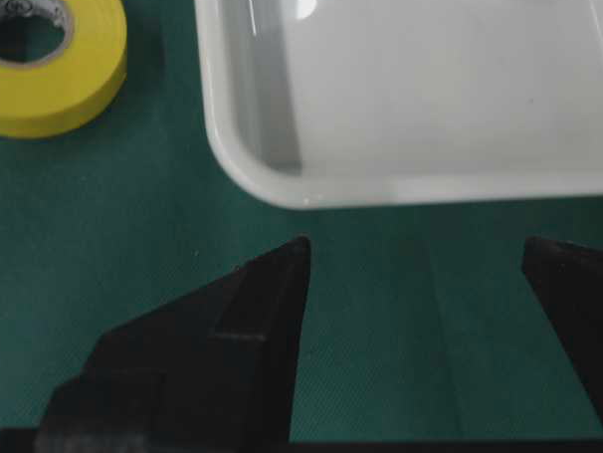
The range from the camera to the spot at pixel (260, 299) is 10.9 centimeters.
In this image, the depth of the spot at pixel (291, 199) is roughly 21.8 centimeters.
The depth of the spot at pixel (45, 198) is 23.9 centimeters.
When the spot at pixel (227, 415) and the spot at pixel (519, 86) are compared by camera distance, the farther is the spot at pixel (519, 86).
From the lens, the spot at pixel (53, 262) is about 23.3 centimeters away.
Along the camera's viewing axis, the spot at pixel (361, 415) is 24.3 centimeters out.
